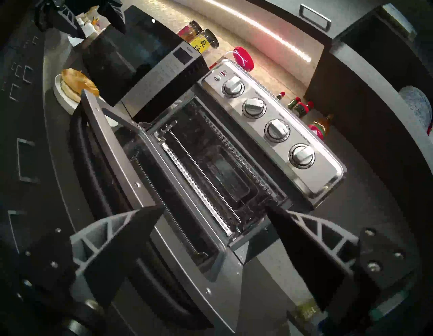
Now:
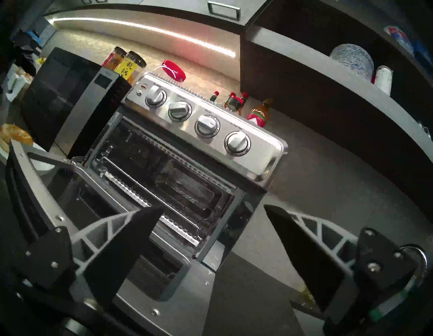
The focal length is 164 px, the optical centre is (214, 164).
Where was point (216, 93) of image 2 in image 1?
[282, 93]
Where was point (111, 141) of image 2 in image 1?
[177, 116]
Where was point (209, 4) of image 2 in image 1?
[301, 7]
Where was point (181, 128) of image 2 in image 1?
[251, 124]
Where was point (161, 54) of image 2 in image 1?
[234, 39]
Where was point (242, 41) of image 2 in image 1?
[325, 52]
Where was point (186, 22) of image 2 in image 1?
[273, 16]
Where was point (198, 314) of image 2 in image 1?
[234, 300]
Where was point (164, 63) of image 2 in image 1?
[236, 49]
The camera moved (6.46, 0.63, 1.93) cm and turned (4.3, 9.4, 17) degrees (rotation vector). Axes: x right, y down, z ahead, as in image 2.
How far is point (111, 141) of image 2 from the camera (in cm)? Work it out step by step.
Match in image 1: (177, 116)
Lens distortion: too large to triangulate
Depth by eye ~ 37.7 cm
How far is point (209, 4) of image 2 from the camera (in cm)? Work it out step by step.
Match in image 1: (301, 7)
Lens distortion: too large to triangulate
Depth by eye ~ 42.4 cm
